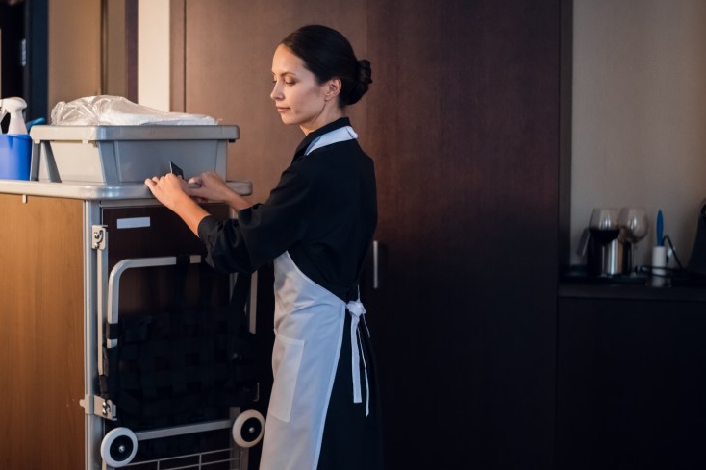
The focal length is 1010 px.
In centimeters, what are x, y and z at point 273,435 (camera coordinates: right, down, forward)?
(-17, 43, 219)

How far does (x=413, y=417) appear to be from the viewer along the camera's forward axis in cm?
307

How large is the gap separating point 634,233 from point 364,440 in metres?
1.29

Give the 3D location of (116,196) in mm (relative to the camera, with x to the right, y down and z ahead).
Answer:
(-510, -83, 2173)

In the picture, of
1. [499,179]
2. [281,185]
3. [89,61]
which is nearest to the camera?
[281,185]

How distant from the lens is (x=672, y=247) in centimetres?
325

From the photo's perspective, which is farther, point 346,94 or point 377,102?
point 377,102

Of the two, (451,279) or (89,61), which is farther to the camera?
(89,61)

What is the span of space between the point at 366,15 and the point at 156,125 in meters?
1.01

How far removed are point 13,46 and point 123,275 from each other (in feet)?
10.6

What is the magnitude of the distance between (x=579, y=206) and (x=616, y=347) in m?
0.58

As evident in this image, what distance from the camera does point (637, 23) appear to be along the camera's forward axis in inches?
128

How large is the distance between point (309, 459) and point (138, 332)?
0.46 meters

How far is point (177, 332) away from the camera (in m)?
2.25

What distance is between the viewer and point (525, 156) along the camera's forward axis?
2953 millimetres

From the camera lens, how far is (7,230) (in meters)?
2.51

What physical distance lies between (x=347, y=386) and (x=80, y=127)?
2.69 ft

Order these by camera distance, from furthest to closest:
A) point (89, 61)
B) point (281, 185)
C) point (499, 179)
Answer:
point (89, 61)
point (499, 179)
point (281, 185)

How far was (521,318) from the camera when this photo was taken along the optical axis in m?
2.99

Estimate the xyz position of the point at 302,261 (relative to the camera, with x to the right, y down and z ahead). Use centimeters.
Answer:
(-11, 6, 216)

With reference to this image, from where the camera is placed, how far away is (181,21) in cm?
341

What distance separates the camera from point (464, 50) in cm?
297

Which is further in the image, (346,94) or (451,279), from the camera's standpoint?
(451,279)
